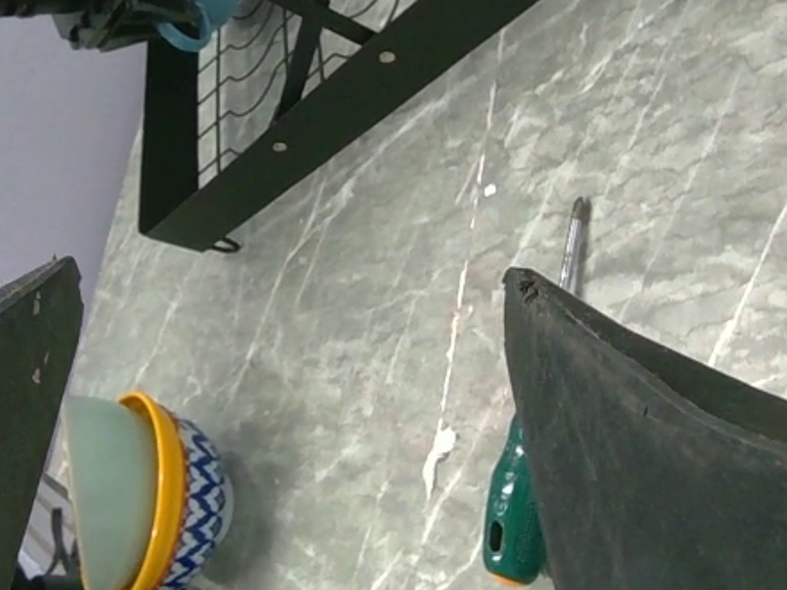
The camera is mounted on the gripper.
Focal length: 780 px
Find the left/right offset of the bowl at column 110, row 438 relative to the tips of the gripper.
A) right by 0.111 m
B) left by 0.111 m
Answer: B
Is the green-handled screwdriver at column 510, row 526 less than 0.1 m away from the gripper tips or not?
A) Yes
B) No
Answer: B
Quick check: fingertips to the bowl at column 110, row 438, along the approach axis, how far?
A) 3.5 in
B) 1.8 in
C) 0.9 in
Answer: A
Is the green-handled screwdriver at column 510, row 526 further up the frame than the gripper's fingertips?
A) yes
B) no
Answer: B
